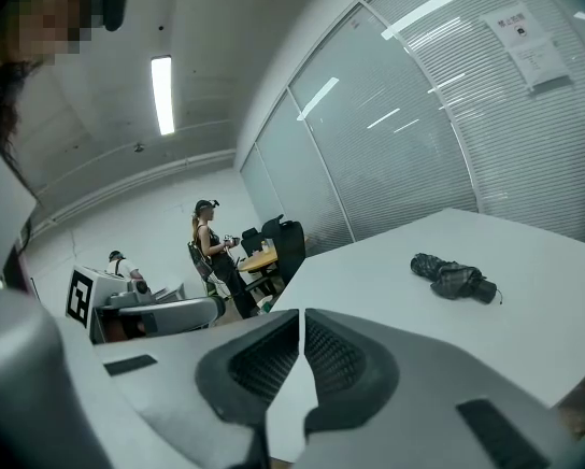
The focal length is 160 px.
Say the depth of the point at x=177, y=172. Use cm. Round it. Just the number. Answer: 255
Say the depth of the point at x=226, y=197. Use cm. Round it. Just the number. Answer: 292
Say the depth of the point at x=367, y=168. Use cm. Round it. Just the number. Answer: 111
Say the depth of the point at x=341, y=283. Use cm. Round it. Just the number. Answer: 59
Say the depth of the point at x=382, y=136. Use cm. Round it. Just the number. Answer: 91
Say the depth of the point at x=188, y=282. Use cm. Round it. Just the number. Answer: 252
